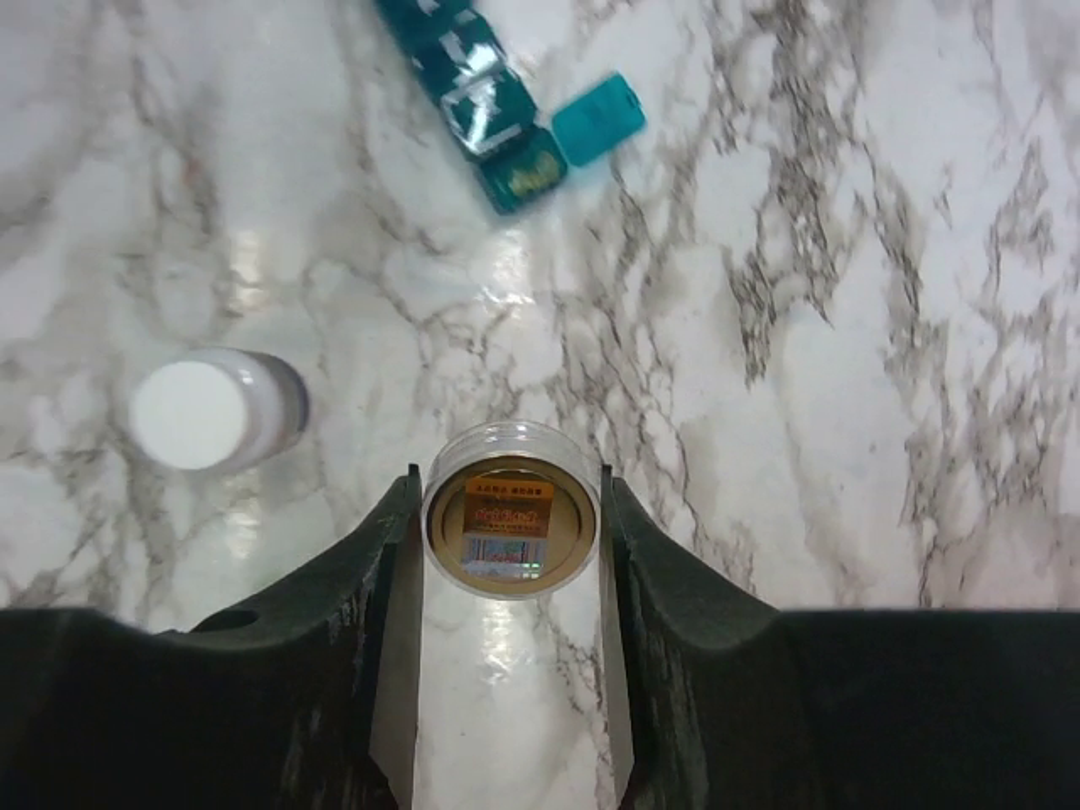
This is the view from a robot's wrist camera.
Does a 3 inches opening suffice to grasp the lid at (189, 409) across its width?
yes
